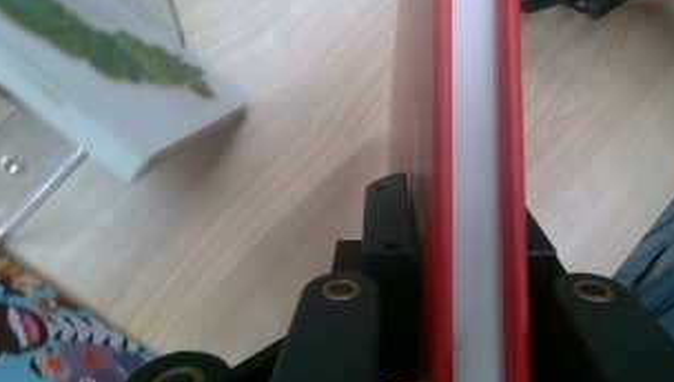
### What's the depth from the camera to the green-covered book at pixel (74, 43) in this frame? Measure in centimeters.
22.1cm

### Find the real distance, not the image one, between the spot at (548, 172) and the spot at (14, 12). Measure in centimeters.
34.0cm

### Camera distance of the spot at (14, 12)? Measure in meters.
0.208m

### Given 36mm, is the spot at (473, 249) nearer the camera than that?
no

